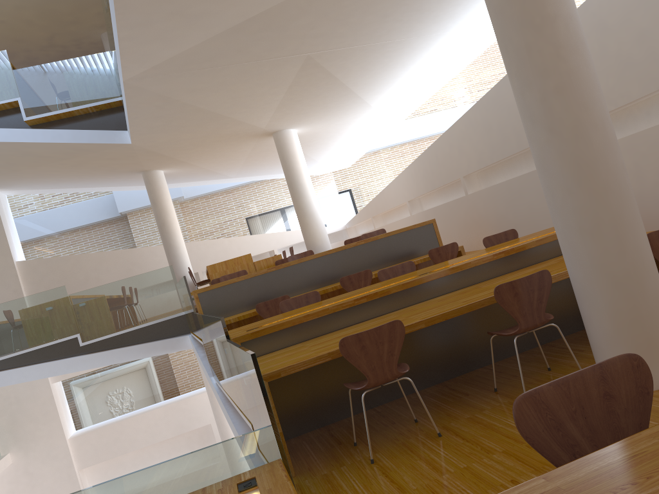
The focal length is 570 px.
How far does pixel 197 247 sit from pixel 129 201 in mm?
1976

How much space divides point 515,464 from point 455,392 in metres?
1.32

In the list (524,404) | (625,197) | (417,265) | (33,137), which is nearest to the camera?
(524,404)

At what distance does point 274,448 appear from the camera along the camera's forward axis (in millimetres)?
2893

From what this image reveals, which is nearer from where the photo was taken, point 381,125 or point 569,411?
point 569,411

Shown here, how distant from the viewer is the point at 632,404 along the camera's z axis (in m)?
1.41

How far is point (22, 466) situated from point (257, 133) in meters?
8.93

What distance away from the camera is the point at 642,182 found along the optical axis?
16.2 ft

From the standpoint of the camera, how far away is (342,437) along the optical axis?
3.64m

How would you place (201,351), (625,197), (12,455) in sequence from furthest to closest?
(12,455), (201,351), (625,197)

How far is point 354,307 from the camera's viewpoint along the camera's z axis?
4.17 meters

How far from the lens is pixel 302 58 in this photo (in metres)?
6.55

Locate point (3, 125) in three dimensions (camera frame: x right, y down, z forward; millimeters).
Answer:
(-5136, -1911, 8993)

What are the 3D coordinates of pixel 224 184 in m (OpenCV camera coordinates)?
(-2.59, -1.53, 14.06)

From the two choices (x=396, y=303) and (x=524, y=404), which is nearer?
(x=524, y=404)

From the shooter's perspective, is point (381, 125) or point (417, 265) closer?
point (417, 265)

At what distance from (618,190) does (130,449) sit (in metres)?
12.6

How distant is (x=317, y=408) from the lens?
4.00 metres

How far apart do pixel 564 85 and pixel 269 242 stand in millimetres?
11359

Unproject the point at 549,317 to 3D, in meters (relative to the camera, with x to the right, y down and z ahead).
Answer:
(1.34, 0.43, 3.49)

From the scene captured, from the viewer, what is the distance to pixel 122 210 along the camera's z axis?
13.5 metres

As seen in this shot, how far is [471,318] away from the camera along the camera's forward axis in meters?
4.30

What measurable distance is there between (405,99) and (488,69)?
99.0 inches
